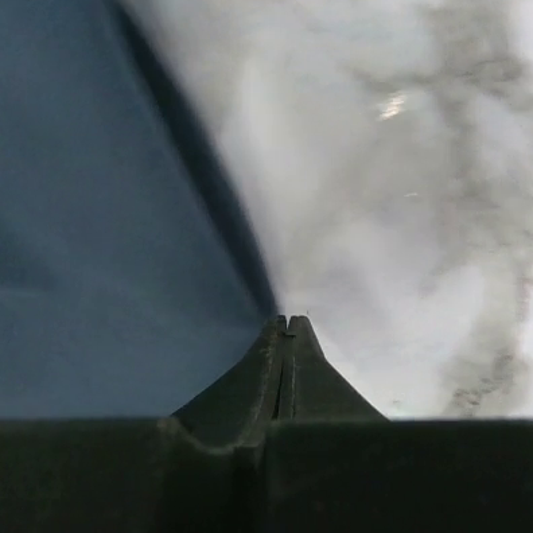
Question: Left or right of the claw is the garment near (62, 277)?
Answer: Left

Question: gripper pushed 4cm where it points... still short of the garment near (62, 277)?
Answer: No

